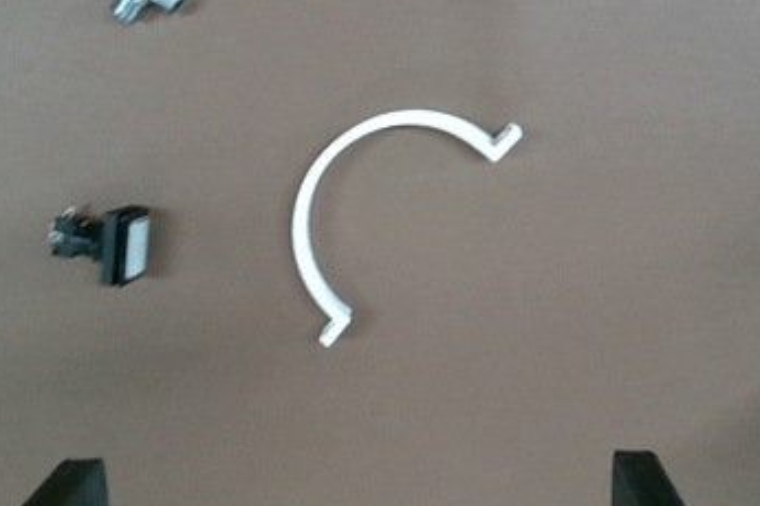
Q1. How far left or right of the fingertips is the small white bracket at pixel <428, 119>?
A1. Right 16 mm.

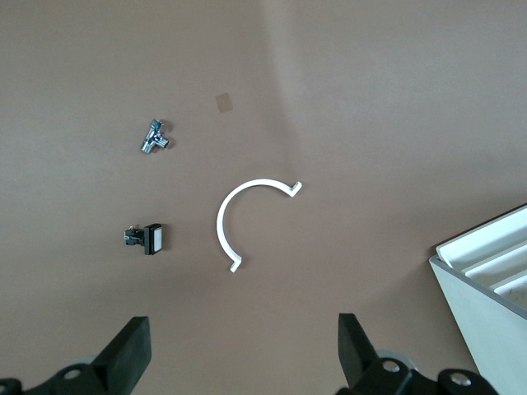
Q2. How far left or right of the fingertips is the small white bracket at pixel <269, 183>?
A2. Right 16 mm.

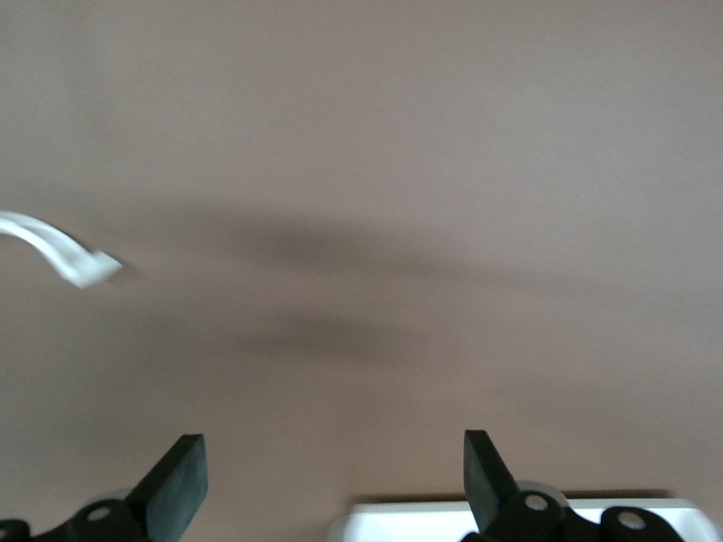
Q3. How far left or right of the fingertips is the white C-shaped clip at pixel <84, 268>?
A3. Left 207 mm.

